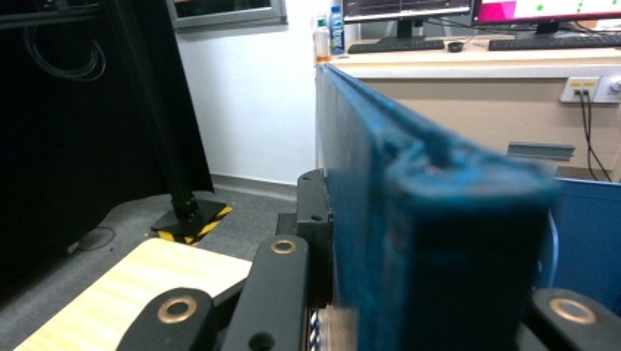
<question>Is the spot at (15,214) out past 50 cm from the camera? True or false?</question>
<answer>True</answer>
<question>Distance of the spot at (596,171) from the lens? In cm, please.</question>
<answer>119.7 cm</answer>
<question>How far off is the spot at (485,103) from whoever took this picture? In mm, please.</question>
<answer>1220 mm</answer>
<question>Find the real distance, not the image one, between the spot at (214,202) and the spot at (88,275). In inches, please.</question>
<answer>26.8 in</answer>
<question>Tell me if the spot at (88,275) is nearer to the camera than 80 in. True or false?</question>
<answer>True</answer>
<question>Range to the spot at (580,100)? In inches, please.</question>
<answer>42.9 in</answer>
